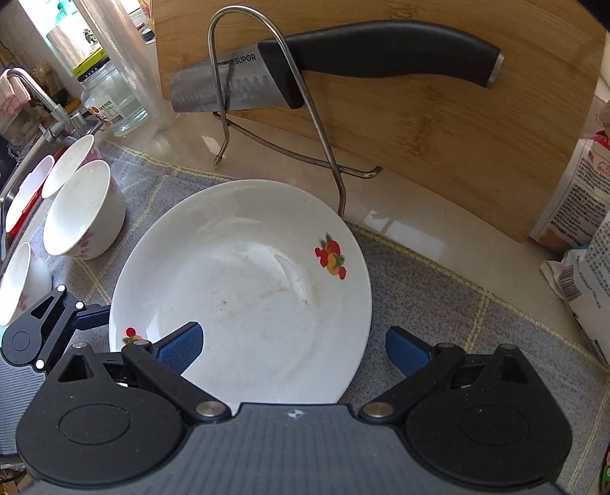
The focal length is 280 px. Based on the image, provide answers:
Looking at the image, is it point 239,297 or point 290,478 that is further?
point 239,297

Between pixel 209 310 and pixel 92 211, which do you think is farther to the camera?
pixel 92 211

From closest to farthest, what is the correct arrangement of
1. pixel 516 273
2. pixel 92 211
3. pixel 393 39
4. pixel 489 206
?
pixel 393 39 < pixel 489 206 < pixel 516 273 < pixel 92 211

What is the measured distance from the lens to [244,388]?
0.159m

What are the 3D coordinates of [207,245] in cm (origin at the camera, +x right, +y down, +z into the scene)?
(-6.6, -1.1, 20.5)

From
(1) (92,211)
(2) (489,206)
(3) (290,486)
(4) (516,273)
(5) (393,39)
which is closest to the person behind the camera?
(3) (290,486)

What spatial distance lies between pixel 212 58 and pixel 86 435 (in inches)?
8.03

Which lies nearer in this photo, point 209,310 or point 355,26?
point 355,26

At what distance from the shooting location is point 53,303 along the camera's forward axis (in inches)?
6.36

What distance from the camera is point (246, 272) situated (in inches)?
7.55

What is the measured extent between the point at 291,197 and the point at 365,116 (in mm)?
71

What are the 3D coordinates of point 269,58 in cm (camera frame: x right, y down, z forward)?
(-1.5, -11.5, 13.1)

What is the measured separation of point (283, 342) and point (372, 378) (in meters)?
0.057

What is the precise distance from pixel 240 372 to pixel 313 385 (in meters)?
0.053

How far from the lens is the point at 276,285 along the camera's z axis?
0.182 meters

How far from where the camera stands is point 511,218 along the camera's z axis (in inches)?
4.31

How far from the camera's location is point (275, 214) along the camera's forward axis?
0.620 feet

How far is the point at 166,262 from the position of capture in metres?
0.201

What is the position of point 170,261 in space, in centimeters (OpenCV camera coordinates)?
(-9.5, 0.1, 20.2)

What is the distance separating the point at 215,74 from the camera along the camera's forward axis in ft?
0.533

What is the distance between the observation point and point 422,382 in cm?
6.4

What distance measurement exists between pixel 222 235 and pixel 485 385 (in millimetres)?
188

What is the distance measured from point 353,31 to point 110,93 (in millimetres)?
379
